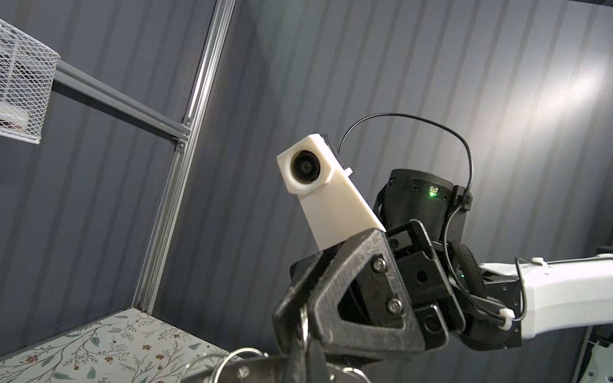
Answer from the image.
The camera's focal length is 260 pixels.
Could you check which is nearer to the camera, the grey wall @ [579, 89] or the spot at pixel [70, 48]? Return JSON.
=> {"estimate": "spot at pixel [70, 48]"}
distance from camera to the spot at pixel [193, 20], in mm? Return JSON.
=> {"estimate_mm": 667}
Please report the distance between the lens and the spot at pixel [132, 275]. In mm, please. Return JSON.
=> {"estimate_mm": 678}
